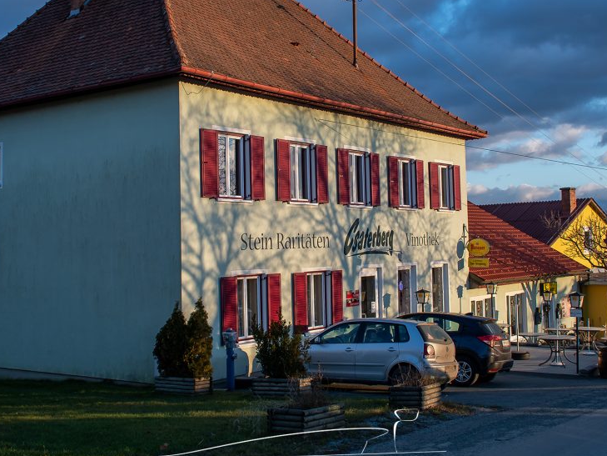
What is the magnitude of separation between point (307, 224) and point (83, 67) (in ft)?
21.9

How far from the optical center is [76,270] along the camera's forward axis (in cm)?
1877

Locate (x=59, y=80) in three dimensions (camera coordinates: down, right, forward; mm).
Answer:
(-3434, -5685, 19152)

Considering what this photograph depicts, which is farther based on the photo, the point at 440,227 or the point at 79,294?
the point at 440,227

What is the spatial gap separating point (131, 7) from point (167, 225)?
20.4 feet

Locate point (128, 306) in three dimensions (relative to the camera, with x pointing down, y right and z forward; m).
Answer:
(1.70, -3.80, 17.97)

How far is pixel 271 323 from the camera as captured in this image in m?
18.2

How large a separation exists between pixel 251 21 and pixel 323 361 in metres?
10.6

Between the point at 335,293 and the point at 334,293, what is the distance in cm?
4

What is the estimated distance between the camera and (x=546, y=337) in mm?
22559

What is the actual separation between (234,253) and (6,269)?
19.0 feet

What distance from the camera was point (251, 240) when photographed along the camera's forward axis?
1930 cm

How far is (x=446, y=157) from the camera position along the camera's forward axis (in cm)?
2841

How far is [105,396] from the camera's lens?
51.7 feet

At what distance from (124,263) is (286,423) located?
7701 millimetres

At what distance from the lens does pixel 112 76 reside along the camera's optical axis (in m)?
17.9

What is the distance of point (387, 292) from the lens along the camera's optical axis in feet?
80.2

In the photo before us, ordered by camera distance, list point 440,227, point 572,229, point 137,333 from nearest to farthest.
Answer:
point 137,333
point 440,227
point 572,229

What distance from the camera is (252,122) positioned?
19.4 m

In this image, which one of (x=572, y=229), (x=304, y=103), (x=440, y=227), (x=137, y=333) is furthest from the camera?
(x=572, y=229)

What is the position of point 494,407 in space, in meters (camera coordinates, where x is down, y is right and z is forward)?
(3.29, 3.51, 15.31)

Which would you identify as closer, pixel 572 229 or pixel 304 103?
pixel 304 103
